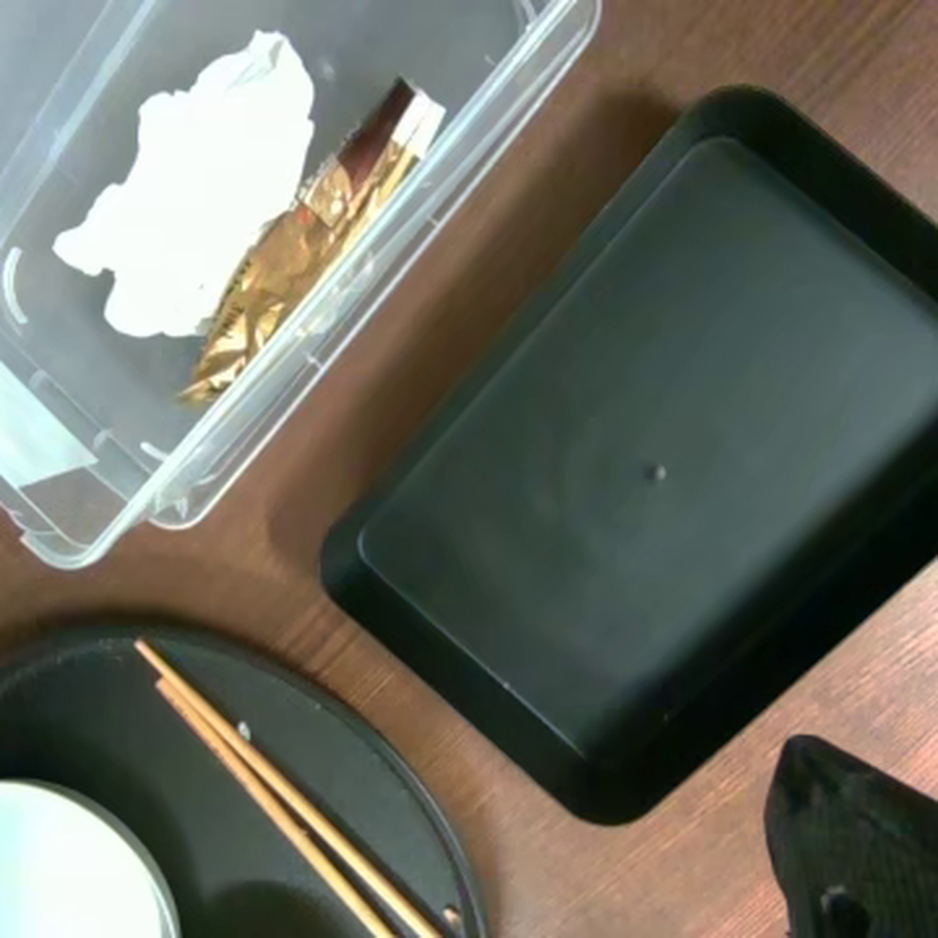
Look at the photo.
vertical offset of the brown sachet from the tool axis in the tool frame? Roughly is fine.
3 centimeters up in the tool frame.
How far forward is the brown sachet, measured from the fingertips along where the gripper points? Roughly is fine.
The brown sachet: 31 centimeters.
